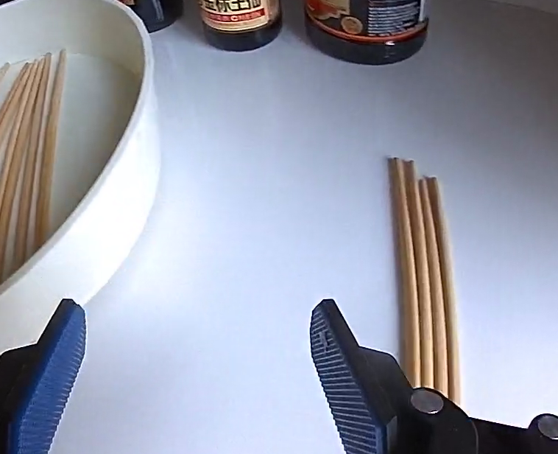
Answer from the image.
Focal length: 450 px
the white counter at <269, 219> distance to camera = 26.6 centimeters
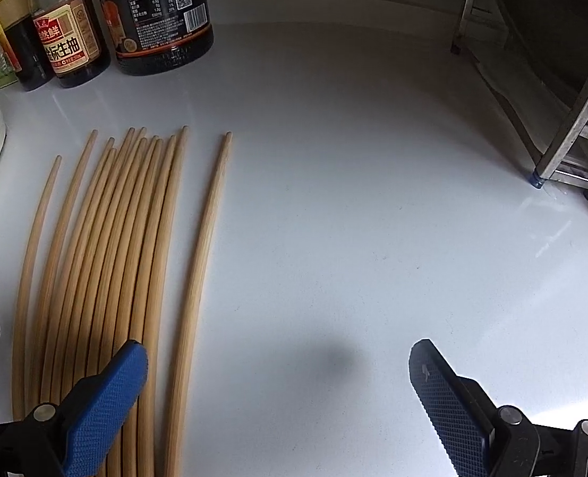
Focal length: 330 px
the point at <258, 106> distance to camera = 22.5 centimeters
